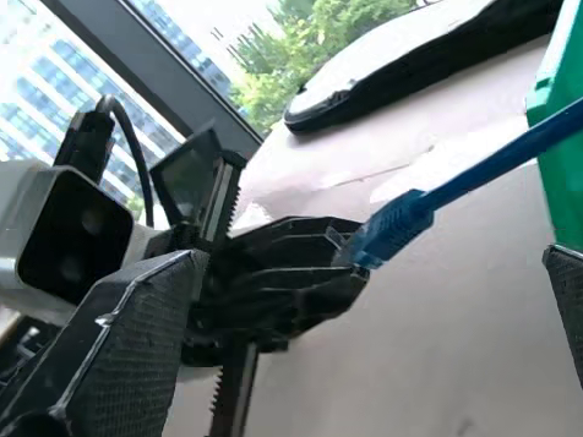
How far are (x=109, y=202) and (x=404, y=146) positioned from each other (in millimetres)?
312

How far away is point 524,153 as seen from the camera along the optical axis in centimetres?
10.2

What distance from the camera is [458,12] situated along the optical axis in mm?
503

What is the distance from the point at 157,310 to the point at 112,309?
0.012 meters

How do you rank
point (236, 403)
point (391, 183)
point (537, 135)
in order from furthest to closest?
point (391, 183) > point (236, 403) > point (537, 135)

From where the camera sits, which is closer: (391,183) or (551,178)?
(551,178)

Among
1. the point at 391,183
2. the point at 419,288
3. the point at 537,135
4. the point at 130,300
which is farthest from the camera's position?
the point at 391,183

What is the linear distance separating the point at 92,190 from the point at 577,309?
163 millimetres

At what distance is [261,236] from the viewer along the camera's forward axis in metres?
0.201

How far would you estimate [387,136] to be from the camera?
48.6cm

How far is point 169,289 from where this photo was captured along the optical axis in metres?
0.088

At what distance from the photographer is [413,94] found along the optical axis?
52.1 cm

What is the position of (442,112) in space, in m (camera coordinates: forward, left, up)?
(0.440, -0.141, 0.099)

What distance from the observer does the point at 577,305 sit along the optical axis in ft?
0.281

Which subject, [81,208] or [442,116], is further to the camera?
[442,116]

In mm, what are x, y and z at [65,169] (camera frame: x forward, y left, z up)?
(173, 78, 17)

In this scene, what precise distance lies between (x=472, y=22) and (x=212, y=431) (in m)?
0.446

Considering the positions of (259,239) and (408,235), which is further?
(259,239)

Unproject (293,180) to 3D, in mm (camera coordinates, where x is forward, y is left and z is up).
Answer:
(569, -3, 44)

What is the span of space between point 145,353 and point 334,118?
0.569 meters

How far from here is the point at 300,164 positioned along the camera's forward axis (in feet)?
1.948

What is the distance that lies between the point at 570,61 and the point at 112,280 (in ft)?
0.720

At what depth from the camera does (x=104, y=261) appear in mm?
187
